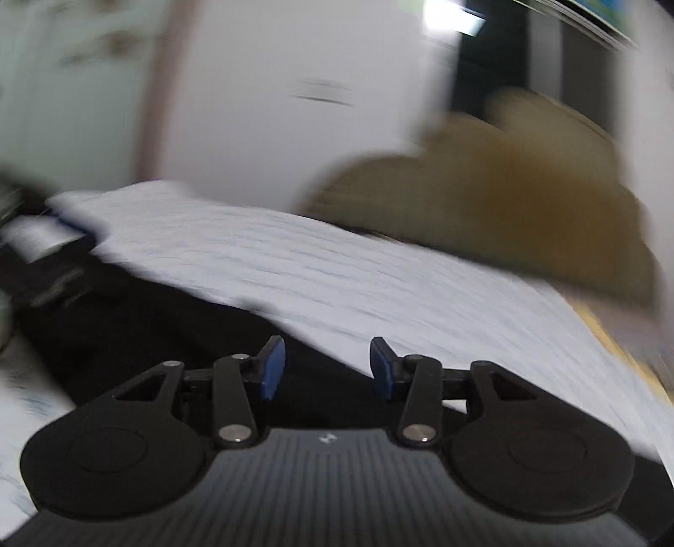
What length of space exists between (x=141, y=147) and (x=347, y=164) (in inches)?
39.93

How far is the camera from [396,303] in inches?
18.08

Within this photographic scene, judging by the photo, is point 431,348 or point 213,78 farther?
point 213,78

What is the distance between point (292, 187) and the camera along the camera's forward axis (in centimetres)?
120.3

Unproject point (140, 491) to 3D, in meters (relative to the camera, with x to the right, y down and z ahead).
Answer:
(-0.030, 0.034, 0.034)

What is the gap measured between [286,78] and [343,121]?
1.054 feet

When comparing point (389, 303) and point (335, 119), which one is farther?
point (335, 119)

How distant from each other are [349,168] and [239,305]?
0.887 metres

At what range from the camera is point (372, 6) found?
3.151 feet

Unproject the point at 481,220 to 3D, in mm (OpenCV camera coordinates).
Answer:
(553, -201, 1064)

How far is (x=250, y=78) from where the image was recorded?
1128 millimetres

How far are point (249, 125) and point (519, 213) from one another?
3.735 ft

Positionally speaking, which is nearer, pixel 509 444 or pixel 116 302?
pixel 509 444

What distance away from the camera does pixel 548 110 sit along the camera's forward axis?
0.919 metres

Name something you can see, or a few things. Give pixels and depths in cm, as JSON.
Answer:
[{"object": "sheet", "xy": [379, 278], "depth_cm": 55.4}, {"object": "pants", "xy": [127, 320], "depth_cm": 24.6}, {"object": "tan cushion", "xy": [506, 211], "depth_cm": 103.9}]

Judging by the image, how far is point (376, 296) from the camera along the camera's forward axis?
18.47 inches

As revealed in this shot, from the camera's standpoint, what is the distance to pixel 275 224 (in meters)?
0.753

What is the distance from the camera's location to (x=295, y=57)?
107.6 cm
